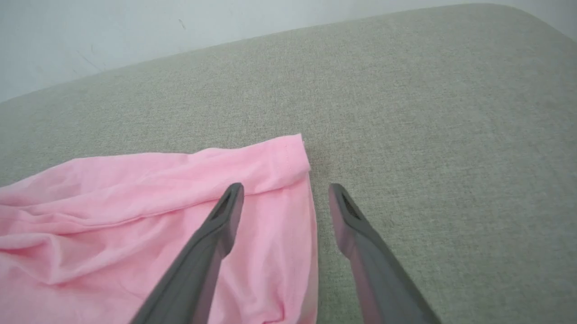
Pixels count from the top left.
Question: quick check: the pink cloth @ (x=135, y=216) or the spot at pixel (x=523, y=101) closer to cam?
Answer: the pink cloth @ (x=135, y=216)

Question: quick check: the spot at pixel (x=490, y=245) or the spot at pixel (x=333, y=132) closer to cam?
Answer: the spot at pixel (x=490, y=245)

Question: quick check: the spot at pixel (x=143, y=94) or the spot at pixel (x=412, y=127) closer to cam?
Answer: the spot at pixel (x=412, y=127)

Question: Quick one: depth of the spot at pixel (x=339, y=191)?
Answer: 3.9 inches

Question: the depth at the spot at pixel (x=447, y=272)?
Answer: 4.6 inches

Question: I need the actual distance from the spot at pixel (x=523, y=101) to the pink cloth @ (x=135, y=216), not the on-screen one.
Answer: 12.1 inches

